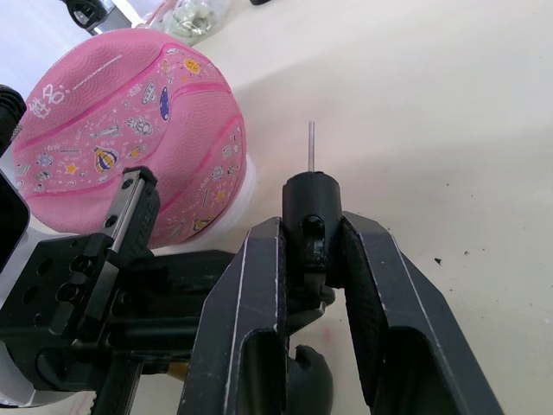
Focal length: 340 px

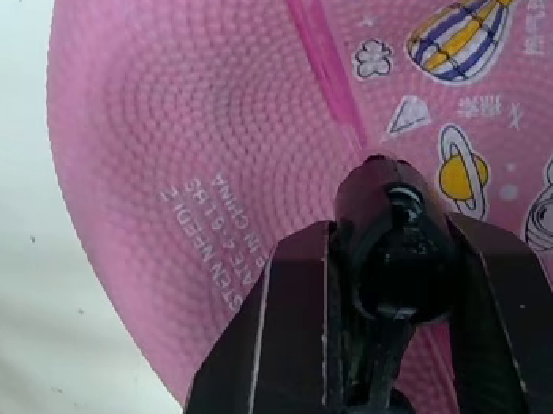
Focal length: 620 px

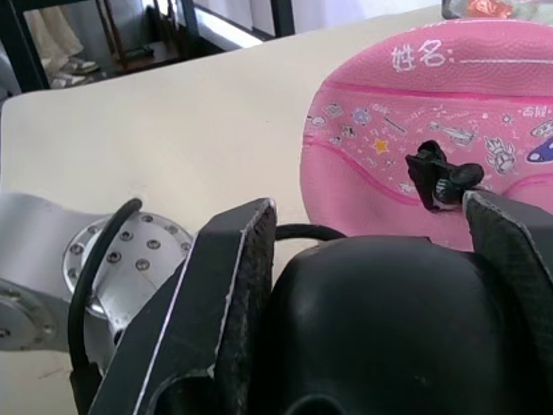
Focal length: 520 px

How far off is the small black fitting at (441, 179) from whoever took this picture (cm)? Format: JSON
{"value_cm": 22.4}
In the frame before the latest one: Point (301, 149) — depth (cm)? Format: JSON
{"value_cm": 10.9}
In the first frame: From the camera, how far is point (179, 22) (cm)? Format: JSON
{"value_cm": 58.2}
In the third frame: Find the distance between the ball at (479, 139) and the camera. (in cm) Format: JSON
{"value_cm": 24.5}
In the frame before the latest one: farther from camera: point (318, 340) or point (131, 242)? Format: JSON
{"value": "point (131, 242)"}
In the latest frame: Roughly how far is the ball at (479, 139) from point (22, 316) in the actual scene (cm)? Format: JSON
{"value_cm": 21.6}
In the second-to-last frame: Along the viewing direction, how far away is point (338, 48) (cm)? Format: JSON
{"value_cm": 10.4}
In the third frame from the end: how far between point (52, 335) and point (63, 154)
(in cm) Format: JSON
{"value_cm": 17.3}
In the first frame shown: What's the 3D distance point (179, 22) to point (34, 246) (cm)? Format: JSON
{"value_cm": 56.9}
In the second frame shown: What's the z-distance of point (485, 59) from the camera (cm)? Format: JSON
{"value_cm": 10.3}
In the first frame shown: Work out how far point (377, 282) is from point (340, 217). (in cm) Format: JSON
{"value_cm": 3.1}
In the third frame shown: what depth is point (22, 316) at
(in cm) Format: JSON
{"value_cm": 22.2}
